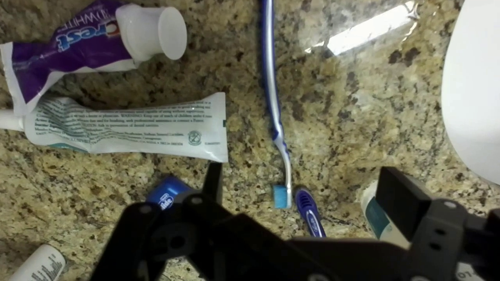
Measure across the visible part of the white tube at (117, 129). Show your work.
True size: about 14.0 cm
Edge pixels: (25, 131), (225, 127)
Size in pixels = sqrt((225 - 25)^2 + (131 - 127)^2) = 200 px
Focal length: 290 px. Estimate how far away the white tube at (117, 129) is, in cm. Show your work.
Distance = focal length * true size / size in pixels = 290 * 14.0 / 200 = 20.3 cm
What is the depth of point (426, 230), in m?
0.09
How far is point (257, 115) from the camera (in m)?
0.23
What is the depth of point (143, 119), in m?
0.20
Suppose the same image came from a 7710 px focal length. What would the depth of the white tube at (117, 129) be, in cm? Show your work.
Distance = focal length * true size / size in pixels = 7710 * 14.0 / 200 = 539.7 cm
